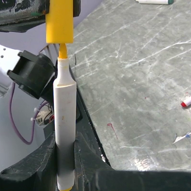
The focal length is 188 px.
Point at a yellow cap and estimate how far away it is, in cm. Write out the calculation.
Location: (59, 21)
Opposite edges: (46, 23), (72, 23)
Size in pixels = 72 - 46 = 26 px
True size: about 1.2 cm
Depth = focal length * true size / size in pixels = 188 * 1.2 / 26 = 8.7 cm
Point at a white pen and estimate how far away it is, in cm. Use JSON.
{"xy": [64, 110], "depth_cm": 10.8}
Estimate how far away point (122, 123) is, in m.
0.353
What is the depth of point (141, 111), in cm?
33.9
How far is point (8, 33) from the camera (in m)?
0.631
